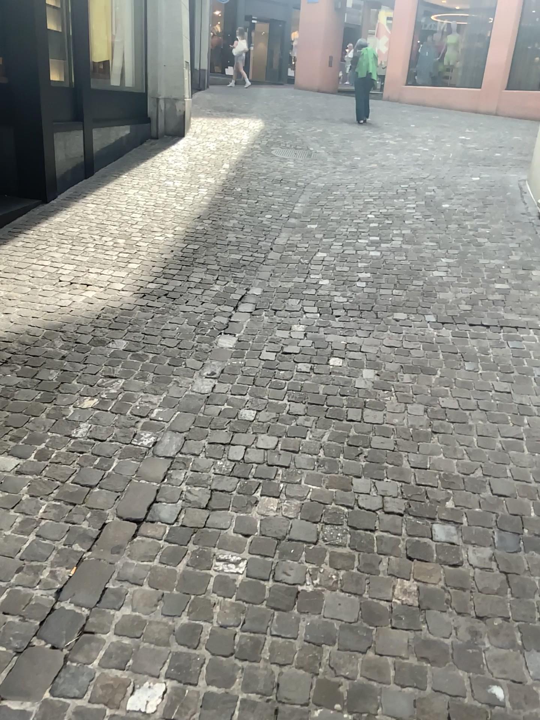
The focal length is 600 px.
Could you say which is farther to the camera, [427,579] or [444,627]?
[427,579]

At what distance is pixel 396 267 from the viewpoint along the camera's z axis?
463cm

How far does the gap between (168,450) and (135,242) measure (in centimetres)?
279

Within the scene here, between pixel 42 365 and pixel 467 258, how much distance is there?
3.30 metres

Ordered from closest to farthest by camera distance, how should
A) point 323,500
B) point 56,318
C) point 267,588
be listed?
1. point 267,588
2. point 323,500
3. point 56,318

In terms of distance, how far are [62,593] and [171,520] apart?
0.46 metres

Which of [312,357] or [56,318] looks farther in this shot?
[56,318]

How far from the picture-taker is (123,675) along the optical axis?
1637mm

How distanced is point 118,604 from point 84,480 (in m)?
0.65

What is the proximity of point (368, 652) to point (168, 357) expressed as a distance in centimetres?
199

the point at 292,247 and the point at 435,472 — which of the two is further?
the point at 292,247

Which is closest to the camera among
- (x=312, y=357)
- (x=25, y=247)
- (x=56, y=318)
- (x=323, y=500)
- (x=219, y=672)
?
(x=219, y=672)

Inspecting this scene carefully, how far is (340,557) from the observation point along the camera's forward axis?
6.77ft

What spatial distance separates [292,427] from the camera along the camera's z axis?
2766 mm

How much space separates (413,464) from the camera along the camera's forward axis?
2.53 metres

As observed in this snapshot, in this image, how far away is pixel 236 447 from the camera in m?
2.63

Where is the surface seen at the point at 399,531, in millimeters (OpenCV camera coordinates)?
(476, 655, 2178)

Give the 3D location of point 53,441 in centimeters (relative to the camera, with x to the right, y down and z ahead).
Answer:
(-93, 39, 259)

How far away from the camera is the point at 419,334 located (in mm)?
3633

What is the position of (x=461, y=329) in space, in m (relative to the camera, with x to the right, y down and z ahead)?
(1.19, -0.14, 3.69)

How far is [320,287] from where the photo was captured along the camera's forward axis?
4.29 metres

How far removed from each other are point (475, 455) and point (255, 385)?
112 centimetres

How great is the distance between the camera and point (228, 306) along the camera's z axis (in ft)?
13.0
